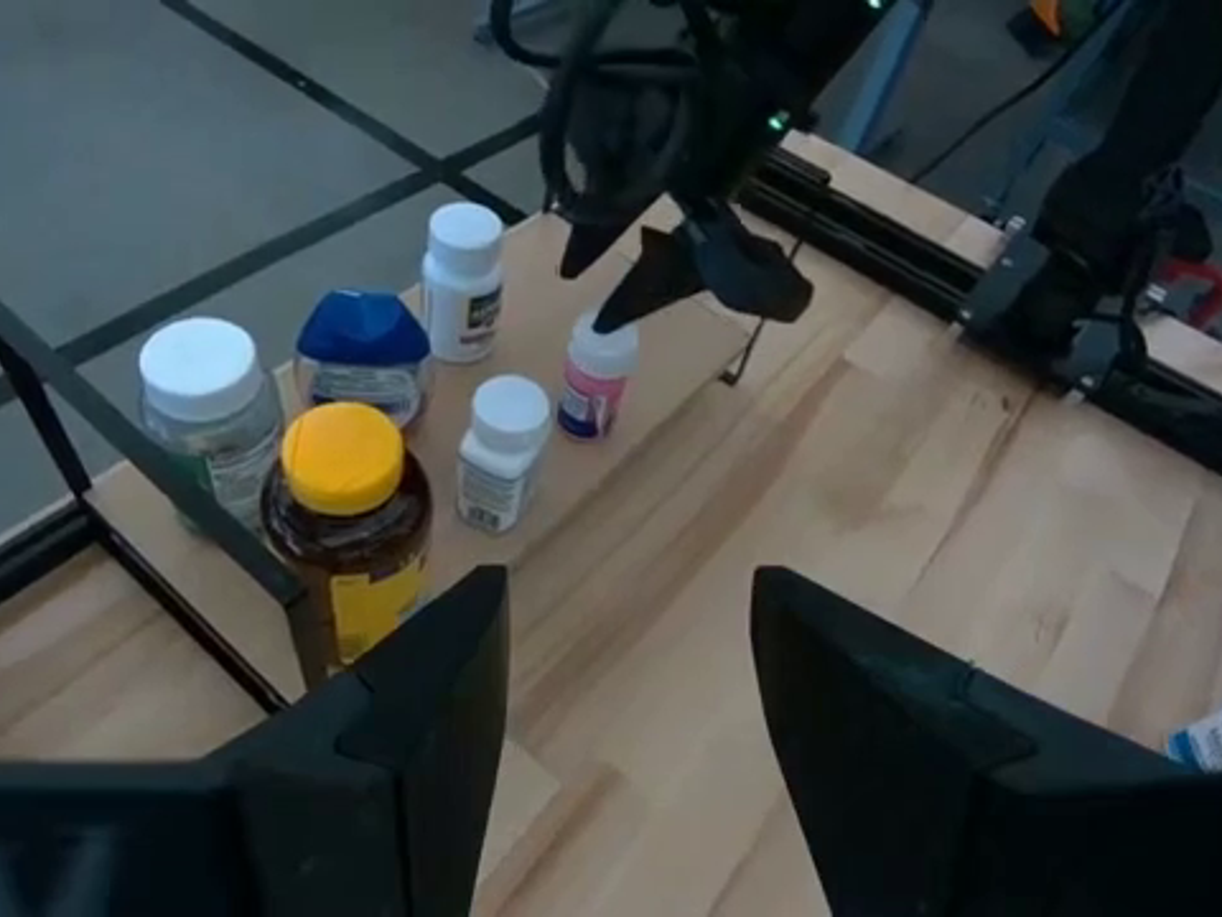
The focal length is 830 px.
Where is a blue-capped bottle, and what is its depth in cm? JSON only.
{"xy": [362, 340], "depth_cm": 43.2}
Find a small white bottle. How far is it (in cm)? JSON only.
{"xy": [464, 227], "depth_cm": 49.0}
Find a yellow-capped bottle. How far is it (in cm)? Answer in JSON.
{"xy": [344, 492], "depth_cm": 31.6}
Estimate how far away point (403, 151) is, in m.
2.294
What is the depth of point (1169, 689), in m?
0.525
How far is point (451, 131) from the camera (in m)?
2.418
